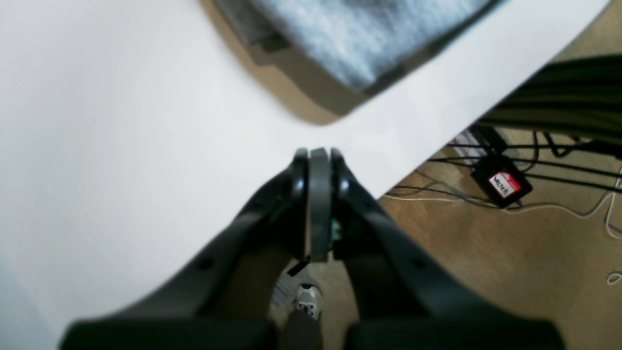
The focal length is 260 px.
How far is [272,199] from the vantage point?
0.292ft

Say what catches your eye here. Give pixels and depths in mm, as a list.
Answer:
- shirt (359, 39): 111 mm

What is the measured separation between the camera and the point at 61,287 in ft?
0.525

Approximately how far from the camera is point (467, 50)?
4.78 inches

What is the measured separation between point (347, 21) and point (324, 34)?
11mm

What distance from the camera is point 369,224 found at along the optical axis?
7.5 cm

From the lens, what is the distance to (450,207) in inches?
33.58

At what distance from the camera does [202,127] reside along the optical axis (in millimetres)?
129

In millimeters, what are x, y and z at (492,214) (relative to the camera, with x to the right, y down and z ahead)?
(570, 118, 848)

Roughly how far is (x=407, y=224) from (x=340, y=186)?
0.856 m

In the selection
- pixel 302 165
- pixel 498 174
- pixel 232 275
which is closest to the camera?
pixel 232 275

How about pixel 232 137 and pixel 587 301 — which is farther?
pixel 587 301

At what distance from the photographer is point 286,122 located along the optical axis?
130 millimetres

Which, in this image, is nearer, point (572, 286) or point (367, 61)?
point (367, 61)

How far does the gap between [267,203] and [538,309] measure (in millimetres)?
1248

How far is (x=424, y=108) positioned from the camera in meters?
0.127

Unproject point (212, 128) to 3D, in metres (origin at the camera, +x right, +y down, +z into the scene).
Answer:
(-0.051, -0.024, 0.130)

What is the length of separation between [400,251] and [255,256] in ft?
0.130
